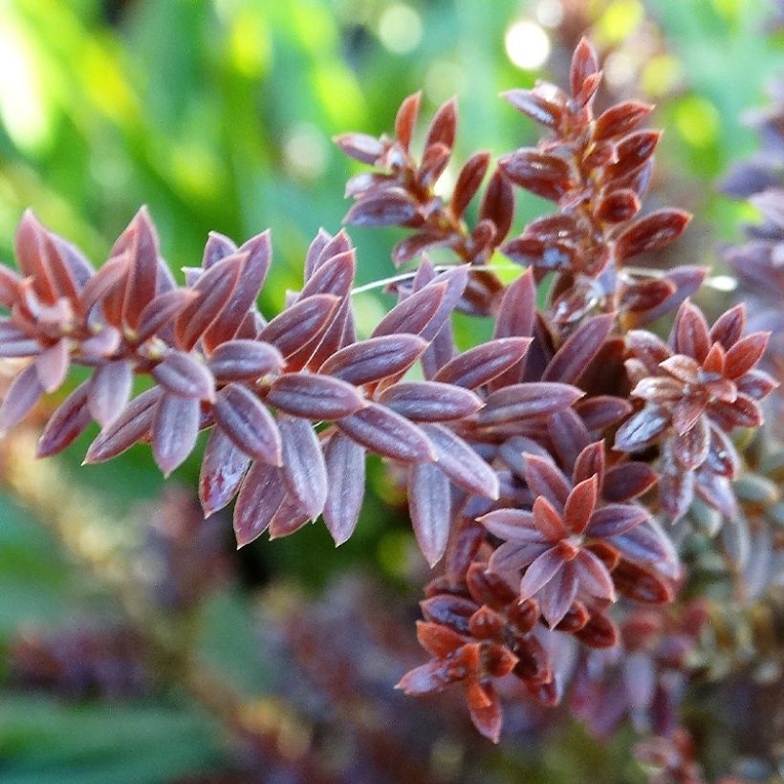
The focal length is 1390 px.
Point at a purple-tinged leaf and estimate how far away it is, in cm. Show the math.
Pixel: (242, 291)
Endpoints: (208, 350), (269, 230)
Size in the image = √((269 − 208)² + (350 − 230)²) = 135 px
Actual size ≈ 1.2 cm
Distance = focal length × actual size / size in the image = 1390 × 1.2 / 135 = 12.4 cm
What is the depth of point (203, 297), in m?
0.120
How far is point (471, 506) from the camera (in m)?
0.141
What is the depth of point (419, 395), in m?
0.126
